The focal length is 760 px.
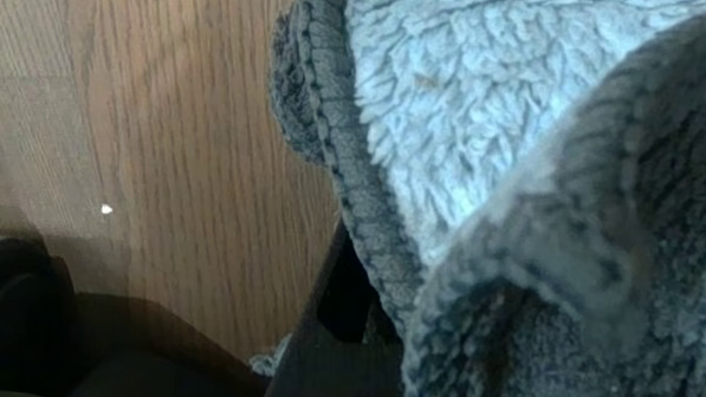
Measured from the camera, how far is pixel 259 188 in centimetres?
51.9

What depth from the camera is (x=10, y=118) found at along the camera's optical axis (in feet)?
1.71

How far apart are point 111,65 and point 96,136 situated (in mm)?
52

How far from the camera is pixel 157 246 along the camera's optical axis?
55.3cm

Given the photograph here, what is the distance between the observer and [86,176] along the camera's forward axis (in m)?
0.54

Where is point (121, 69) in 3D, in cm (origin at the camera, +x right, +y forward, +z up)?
(-14.3, 49.3, 8.2)

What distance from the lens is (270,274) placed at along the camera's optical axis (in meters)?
0.55

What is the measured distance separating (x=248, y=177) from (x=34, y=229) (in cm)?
16.0

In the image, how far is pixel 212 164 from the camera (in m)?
0.52

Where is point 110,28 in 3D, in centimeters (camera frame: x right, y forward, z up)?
(-14.7, 48.1, 10.5)

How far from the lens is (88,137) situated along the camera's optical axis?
520 mm

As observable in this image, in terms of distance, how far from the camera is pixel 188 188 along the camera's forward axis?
1.728 ft

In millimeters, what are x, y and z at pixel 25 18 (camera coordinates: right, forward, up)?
(-198, 486, 112)

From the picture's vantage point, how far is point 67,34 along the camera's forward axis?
48.7 cm

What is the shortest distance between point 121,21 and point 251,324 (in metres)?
0.23
